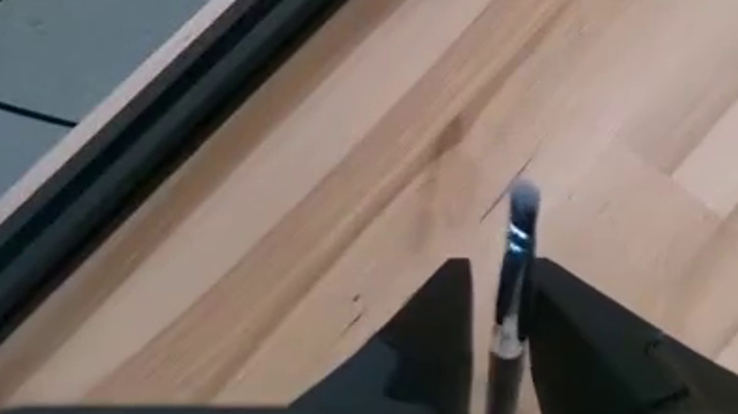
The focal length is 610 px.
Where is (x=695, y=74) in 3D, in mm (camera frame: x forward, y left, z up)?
(204, -117, 48)

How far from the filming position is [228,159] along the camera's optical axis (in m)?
0.225

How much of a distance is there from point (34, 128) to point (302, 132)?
46.79 inches

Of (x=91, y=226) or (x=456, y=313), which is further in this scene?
(x=91, y=226)

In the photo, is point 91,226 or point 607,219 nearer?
point 607,219

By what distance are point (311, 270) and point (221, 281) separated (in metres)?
0.031

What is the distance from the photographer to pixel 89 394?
0.215 m

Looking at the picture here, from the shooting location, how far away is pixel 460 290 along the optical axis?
0.293 ft

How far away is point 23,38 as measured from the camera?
4.233 feet

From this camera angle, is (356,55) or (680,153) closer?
(680,153)

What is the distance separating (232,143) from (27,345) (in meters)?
0.095

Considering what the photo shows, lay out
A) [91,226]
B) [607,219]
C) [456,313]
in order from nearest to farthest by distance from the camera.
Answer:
[456,313] → [607,219] → [91,226]

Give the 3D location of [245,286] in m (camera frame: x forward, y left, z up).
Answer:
(0.214, 0.041, -0.027)

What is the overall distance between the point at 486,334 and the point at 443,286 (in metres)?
0.114

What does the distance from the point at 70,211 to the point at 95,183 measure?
1.2cm

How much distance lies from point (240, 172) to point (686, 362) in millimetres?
181

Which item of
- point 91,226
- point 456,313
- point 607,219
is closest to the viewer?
point 456,313

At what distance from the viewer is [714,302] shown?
18.8 centimetres

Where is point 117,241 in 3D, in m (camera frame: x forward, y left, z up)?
(0.225, 0.086, -0.012)

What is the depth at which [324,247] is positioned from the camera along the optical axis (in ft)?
0.697

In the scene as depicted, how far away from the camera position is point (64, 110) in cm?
124.0

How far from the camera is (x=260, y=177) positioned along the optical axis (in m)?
0.222

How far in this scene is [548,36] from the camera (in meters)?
0.216
